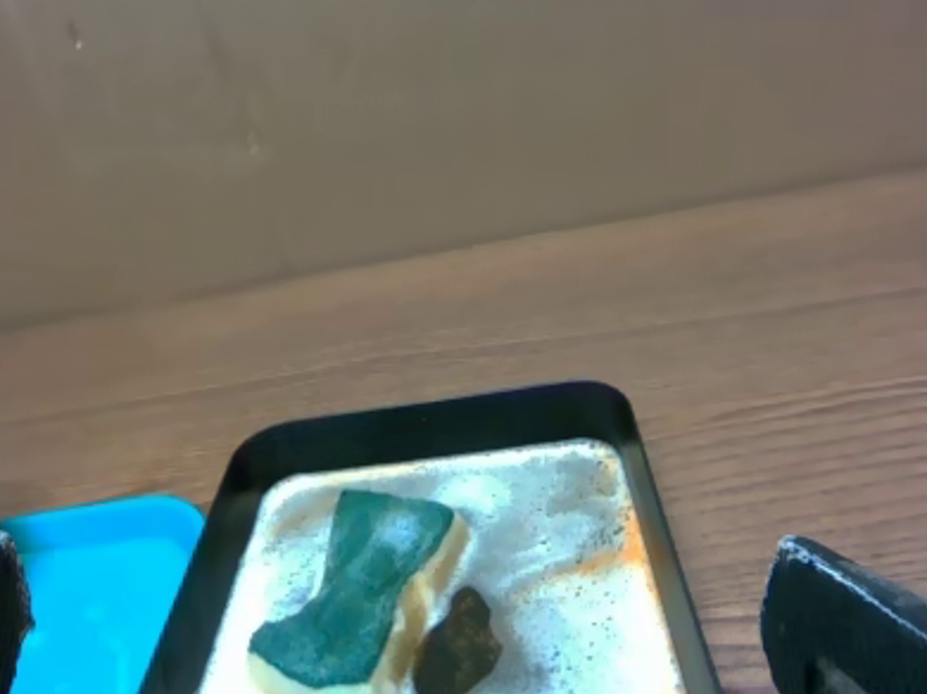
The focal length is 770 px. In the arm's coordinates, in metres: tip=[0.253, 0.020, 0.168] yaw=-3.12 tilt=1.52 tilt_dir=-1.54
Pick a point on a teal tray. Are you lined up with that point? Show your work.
Teal tray: at (103, 550)
Going straight down, the gripper lands: below the picture
Offset right in the picture ≈ -0.190 m
Offset up in the picture ≈ 0.216 m
Picture right, in the arm's axes = (cos(yaw), sin(yaw)) = (cos(-3.12), sin(-3.12)) = (-1.000, -0.022)
Picture up, in the arm's axes = (-sin(yaw), cos(yaw)) = (0.022, -1.000)
Move = offset right × picture right + offset up × picture up = -0.190 × (-1.000, -0.022) + 0.216 × (0.022, -1.000) = (0.195, -0.212) m
New position = tip + move = (0.253, 0.020) + (0.195, -0.212) = (0.448, -0.192) m
Length of the move = √(0.195² + (-0.212)²) = 0.288 m
Lined up (within 0.02 m)? 0.288 ≥ 0.02, so no
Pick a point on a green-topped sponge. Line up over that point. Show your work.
Green-topped sponge: at (331, 654)
Going straight down, the gripper lands: below the picture
Offset right in the picture ≈ -0.055 m
Offset up in the picture ≈ 0.110 m
Picture right, in the arm's axes = (cos(yaw), sin(yaw)) = (cos(-3.12), sin(-3.12)) = (-1.000, -0.022)
Picture up, in the arm's axes = (-sin(yaw), cos(yaw)) = (0.022, -1.000)
Move = offset right × picture right + offset up × picture up = -0.055 × (-1.000, -0.022) + 0.110 × (0.022, -1.000) = (0.057, -0.109) m
New position = tip + move = (0.253, 0.020) + (0.057, -0.109) = (0.310, -0.089) m
Length of the move = √(0.057² + (-0.109)²) = 0.123 m
Lined up to begin with (within 0.02 m)? 0.123 ≥ 0.02, so no
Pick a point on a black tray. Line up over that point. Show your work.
Black tray: at (543, 414)
Going straight down, the gripper lands: below the picture
Offset right in the picture ≈ 0.038 m
Offset up in the picture ≈ 0.230 m
Picture right, in the arm's axes = (cos(yaw), sin(yaw)) = (cos(-3.12), sin(-3.12)) = (-1.000, -0.022)
Picture up, in the arm's axes = (-sin(yaw), cos(yaw)) = (0.022, -1.000)
Move = offset right × picture right + offset up × picture up = 0.038 × (-1.000, -0.022) + 0.230 × (0.022, -1.000) = (-0.033, -0.231) m
New position = tip + move = (0.253, 0.020) + (-0.033, -0.231) = (0.220, -0.211) m
Length of the move = √((-0.033)² + (-0.231)²) = 0.233 m
Lined up to begin with (within 0.02 m)? 0.233 ≥ 0.02, so no
